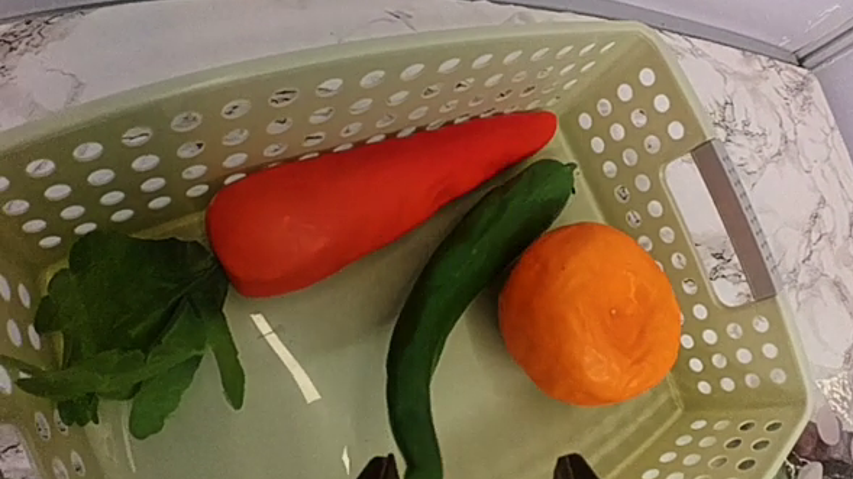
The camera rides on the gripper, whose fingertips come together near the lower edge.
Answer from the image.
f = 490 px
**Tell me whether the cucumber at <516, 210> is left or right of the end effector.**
right

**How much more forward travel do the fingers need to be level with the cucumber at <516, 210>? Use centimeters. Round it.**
13 centimeters

